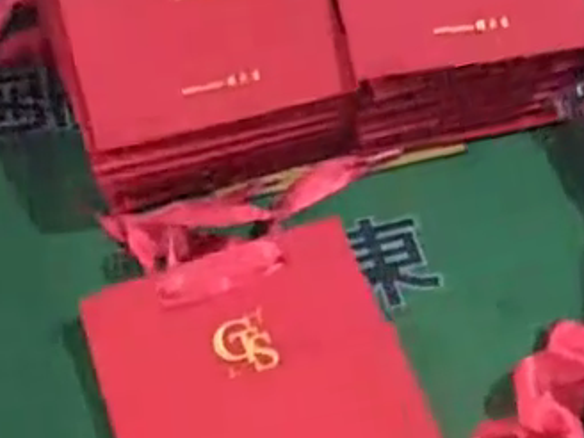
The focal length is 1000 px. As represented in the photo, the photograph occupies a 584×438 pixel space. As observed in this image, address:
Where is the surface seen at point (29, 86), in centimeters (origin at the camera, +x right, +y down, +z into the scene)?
(-15.9, -8.1, 62.6)

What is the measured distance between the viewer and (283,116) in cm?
53.9

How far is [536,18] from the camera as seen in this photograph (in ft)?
1.748

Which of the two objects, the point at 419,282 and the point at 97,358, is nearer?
the point at 97,358

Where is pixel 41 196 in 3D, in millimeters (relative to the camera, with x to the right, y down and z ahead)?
(-142, -13, 587)

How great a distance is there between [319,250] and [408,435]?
0.345 ft

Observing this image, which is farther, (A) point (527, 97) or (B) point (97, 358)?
(A) point (527, 97)

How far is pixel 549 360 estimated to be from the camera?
0.480 m

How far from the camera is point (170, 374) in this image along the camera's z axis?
1.601ft

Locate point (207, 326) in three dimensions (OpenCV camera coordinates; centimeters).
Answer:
(-4.1, 5.3, 50.1)

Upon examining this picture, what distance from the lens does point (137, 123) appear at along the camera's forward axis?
0.522 meters

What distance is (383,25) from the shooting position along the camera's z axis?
1.770 feet

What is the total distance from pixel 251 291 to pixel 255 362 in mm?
37

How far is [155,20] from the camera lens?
533mm

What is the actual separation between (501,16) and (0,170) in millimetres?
300

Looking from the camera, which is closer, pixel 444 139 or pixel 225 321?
pixel 225 321

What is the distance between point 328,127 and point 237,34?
0.070m

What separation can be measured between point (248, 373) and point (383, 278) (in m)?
0.092

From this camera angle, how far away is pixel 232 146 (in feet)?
1.770

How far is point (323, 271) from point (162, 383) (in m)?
0.096

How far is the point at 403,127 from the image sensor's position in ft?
1.861
